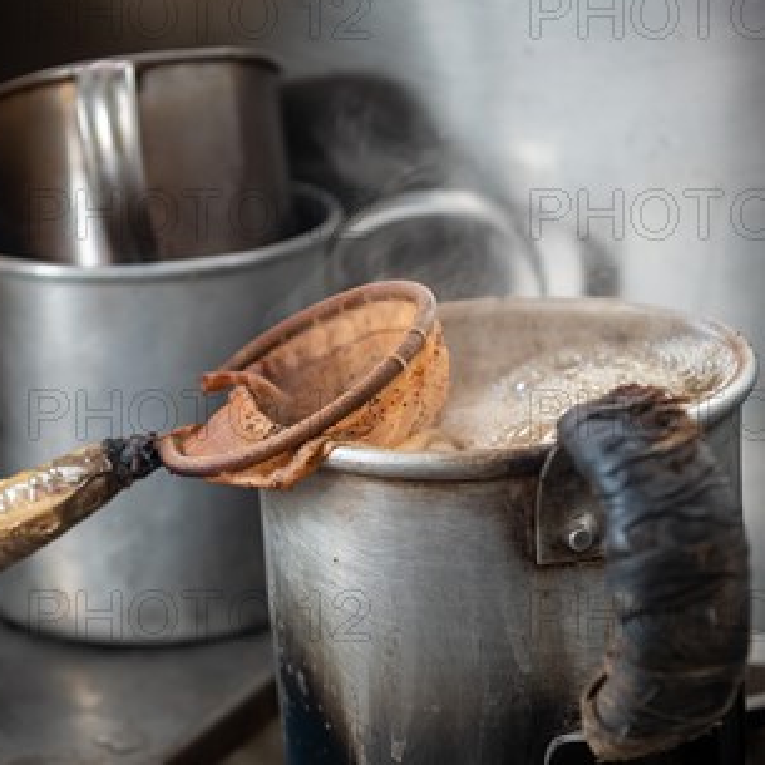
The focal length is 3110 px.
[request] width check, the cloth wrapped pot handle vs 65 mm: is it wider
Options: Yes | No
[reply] No
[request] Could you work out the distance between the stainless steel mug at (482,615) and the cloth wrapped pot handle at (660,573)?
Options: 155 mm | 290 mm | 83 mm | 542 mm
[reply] 83 mm
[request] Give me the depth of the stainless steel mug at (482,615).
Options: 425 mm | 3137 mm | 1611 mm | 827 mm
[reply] 827 mm
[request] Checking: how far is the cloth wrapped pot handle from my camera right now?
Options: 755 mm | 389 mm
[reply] 755 mm
